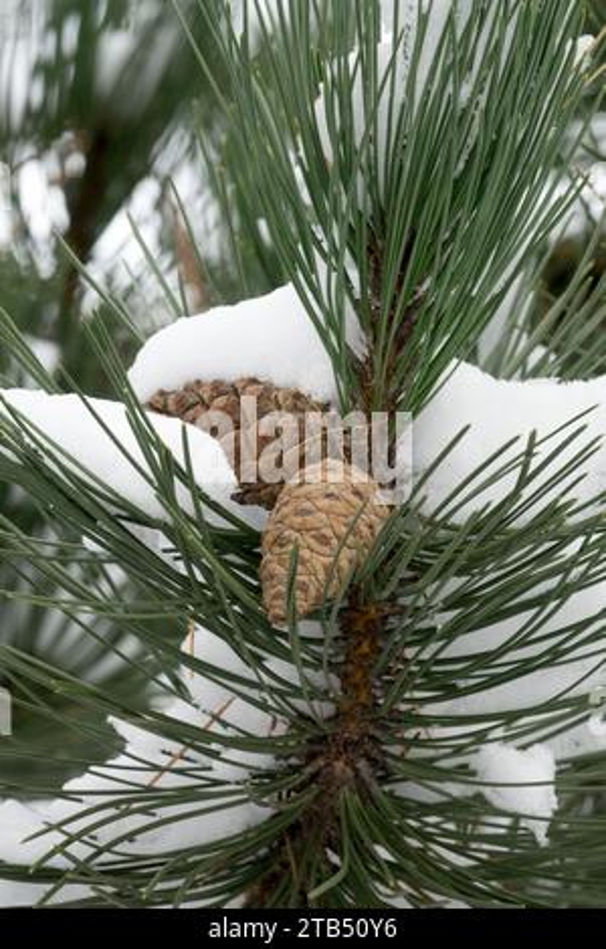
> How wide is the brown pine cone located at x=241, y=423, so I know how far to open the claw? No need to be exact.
4 cm
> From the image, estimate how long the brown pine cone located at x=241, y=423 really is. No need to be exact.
7 cm
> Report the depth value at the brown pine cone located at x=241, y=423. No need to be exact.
82 cm
